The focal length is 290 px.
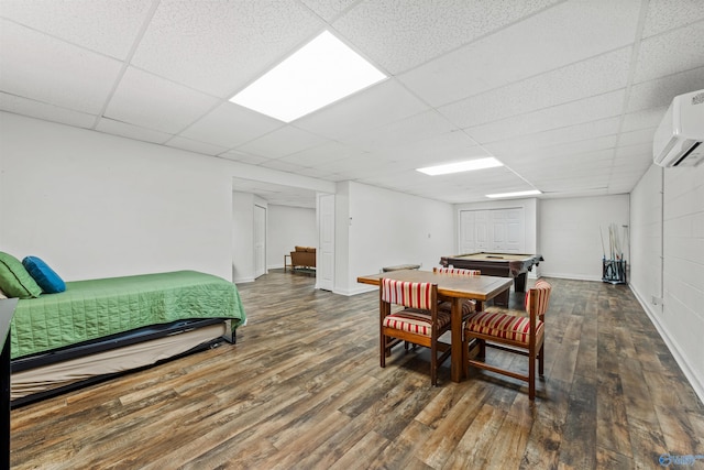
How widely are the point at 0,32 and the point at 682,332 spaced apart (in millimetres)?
5418

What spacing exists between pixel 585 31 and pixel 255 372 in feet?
10.5

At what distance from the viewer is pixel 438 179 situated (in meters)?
5.62

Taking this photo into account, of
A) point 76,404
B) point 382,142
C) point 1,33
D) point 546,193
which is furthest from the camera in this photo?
point 546,193

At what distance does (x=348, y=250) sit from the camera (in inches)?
224

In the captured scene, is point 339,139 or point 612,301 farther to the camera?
point 612,301

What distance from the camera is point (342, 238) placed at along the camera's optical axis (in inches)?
229

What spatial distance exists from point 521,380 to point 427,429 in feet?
3.09

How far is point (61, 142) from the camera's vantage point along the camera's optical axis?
114 inches

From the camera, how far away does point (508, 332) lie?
2.23 m

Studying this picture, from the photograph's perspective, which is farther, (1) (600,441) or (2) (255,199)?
(2) (255,199)

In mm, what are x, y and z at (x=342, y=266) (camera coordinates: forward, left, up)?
(5793, 187, -640)

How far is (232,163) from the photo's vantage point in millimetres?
4164

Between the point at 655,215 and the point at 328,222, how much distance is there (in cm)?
518

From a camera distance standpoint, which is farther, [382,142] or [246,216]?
[246,216]

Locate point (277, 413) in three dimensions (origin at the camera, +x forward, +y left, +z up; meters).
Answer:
(1.93, 0.50, -1.19)

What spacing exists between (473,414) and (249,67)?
271cm

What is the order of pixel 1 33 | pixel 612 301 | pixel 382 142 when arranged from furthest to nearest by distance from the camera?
pixel 612 301 > pixel 382 142 > pixel 1 33

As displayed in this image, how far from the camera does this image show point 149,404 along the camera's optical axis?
2.03 m

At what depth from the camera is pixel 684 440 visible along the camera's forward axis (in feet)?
5.38

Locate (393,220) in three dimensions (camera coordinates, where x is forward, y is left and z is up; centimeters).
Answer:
(690, -99, 34)

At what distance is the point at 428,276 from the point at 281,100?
2162 mm

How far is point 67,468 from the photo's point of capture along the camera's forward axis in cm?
146
